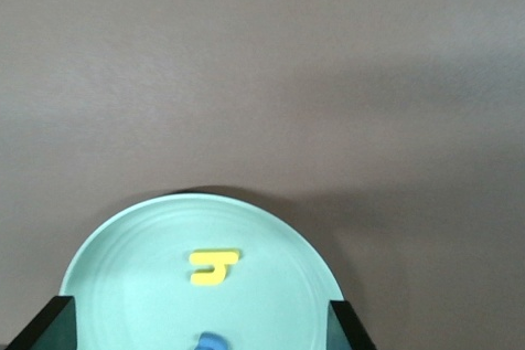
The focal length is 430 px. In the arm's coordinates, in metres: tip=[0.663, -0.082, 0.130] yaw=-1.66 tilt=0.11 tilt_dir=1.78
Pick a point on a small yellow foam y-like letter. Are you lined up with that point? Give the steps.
Small yellow foam y-like letter: at (217, 258)
Where the gripper would land: (234, 227)
Error right in the picture ~ -0.012 m
Error up in the picture ~ -0.021 m
Picture right, in the arm's axes = (cos(yaw), sin(yaw)) = (cos(-1.66), sin(-1.66)) = (-0.089, -0.996)
Picture up, in the arm's axes = (-sin(yaw), cos(yaw)) = (0.996, -0.089)
Move = error right * picture right + error up * picture up = -0.012 * (-0.089, -0.996) + (-0.021) * (0.996, -0.089) = (-0.020, 0.014) m
Target = tip + move = (0.663, -0.082) + (-0.020, 0.014) = (0.643, -0.068) m
Length of the move = sqrt((-0.020)**2 + 0.014**2) = 0.024 m
Lined up (within 0.02 m)? 0.024 >= 0.02, so no
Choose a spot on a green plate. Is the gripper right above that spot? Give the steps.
Green plate: at (143, 317)
Where the gripper would land: (234, 227)
Error right in the picture ~ -0.069 m
Error up in the picture ~ -0.070 m
Picture right, in the arm's axes = (cos(yaw), sin(yaw)) = (cos(-1.66), sin(-1.66)) = (-0.089, -0.996)
Picture up, in the arm's axes = (-sin(yaw), cos(yaw)) = (0.996, -0.089)
Move = error right * picture right + error up * picture up = -0.069 * (-0.089, -0.996) + (-0.070) * (0.996, -0.089) = (-0.064, 0.075) m
Target = tip + move = (0.663, -0.082) + (-0.064, 0.075) = (0.599, -0.007) m
Length of the move = sqrt((-0.064)**2 + 0.075**2) = 0.099 m
Lined up (within 0.02 m)? 0.099 >= 0.02, so no
